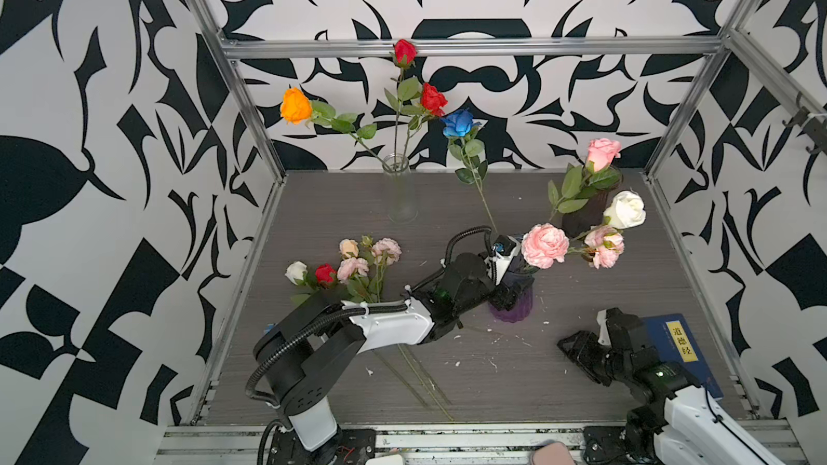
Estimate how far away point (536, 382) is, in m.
0.842
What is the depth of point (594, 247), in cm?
65.4
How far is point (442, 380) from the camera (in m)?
0.846
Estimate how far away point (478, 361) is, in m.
0.870
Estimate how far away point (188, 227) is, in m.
0.872
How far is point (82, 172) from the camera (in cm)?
60.6
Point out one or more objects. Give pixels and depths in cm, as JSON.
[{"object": "small red artificial rose", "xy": [405, 52], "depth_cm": 90.5}, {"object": "large red artificial rose", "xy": [433, 102], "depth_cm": 93.8}, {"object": "orange artificial rose", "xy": [298, 107], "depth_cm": 77.4}, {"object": "small white artificial rose", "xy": [297, 272], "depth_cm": 96.7}, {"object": "clear glass vase", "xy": [402, 199], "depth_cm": 111.2}]
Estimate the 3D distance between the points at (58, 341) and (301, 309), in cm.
38.2
